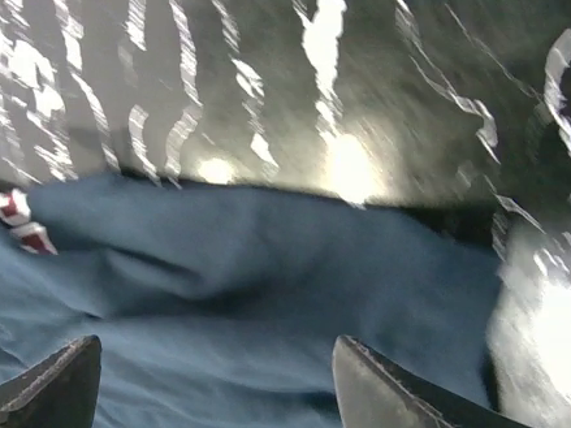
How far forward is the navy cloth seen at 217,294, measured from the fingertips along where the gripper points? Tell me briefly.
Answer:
Approximately 3.1 inches.
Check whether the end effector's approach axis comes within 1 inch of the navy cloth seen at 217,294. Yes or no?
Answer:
no
